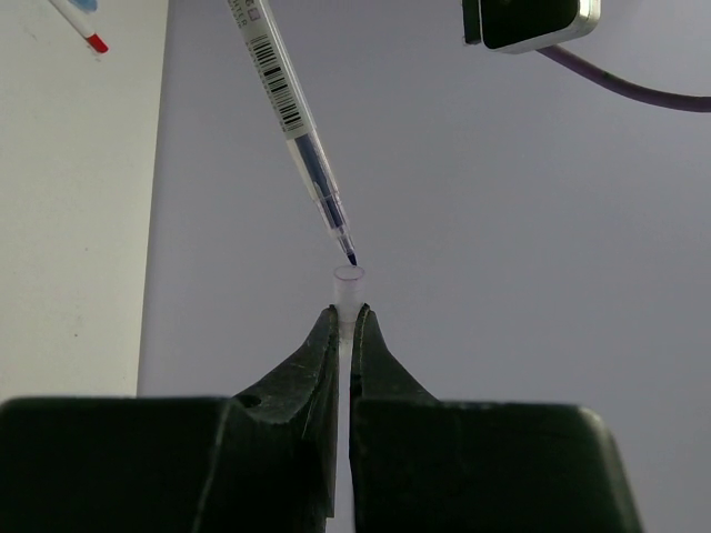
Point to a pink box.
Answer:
Pink box not visible
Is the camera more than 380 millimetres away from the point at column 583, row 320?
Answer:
Yep
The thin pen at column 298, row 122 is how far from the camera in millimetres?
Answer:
117
